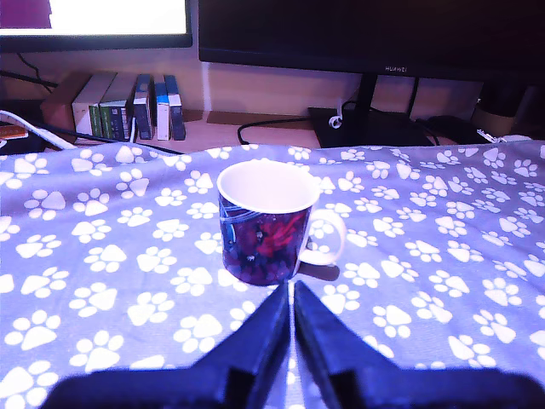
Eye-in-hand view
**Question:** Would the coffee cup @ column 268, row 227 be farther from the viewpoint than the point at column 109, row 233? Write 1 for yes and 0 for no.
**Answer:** 0

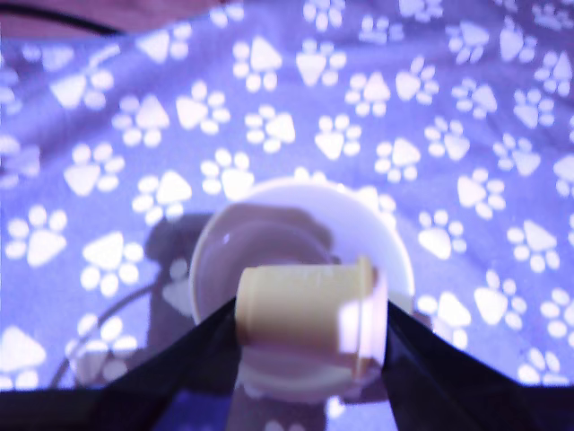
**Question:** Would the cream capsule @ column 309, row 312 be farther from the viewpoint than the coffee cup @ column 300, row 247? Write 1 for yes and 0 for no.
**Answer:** 0

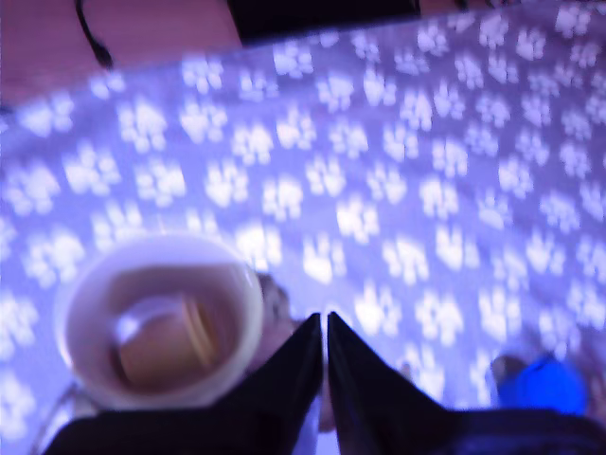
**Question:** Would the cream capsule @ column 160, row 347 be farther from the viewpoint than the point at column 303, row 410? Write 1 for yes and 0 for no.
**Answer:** 1

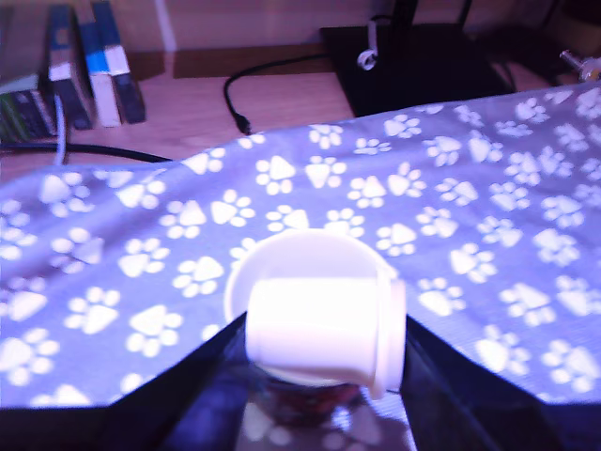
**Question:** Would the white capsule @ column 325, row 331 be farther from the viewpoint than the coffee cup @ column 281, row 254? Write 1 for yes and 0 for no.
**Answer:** 0

